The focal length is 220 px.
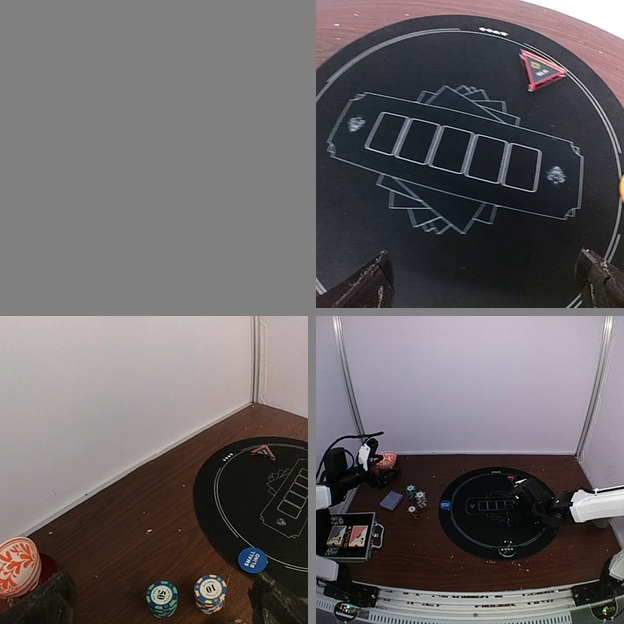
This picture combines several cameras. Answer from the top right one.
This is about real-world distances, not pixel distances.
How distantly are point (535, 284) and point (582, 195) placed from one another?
0.325 feet

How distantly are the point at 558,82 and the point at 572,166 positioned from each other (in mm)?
117

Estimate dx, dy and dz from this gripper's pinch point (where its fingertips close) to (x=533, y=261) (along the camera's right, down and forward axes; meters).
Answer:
(0.049, 0.043, 0.080)

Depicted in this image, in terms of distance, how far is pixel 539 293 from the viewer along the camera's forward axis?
0.161m

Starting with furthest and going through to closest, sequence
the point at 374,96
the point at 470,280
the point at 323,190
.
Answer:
the point at 374,96, the point at 323,190, the point at 470,280

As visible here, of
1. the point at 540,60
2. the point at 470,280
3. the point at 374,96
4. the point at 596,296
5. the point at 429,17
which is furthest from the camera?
the point at 429,17

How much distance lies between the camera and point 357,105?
0.227 metres

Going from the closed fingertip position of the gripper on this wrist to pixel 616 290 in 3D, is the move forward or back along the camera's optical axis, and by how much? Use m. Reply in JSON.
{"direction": "back", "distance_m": 0.037}

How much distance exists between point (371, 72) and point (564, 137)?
9.78 inches

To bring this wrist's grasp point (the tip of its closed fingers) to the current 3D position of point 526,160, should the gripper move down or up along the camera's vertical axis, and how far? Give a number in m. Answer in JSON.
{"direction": "up", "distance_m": 0.048}

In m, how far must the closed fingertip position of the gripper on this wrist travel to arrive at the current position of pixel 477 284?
0.091

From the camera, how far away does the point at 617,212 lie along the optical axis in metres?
0.191

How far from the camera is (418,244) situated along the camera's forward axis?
0.574 ft

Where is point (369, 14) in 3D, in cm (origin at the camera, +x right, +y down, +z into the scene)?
(-18.6, -25.1, 31.1)

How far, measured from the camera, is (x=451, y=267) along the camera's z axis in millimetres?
169

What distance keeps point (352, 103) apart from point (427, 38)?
13.9 centimetres

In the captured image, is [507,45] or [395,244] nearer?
[395,244]

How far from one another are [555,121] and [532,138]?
0.040 m

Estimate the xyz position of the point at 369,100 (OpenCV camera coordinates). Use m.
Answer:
(-0.117, -0.061, 0.231)

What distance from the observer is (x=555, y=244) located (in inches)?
7.05

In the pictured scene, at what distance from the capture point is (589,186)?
202 mm

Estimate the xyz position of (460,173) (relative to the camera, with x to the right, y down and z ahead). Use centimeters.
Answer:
(-0.9, 1.8, 20.3)

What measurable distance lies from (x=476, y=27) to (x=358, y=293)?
34.1 centimetres

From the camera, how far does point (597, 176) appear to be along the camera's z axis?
207mm

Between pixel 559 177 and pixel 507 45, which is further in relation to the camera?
pixel 507 45

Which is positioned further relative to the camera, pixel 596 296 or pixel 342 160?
pixel 342 160

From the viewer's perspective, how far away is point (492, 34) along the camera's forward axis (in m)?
0.289
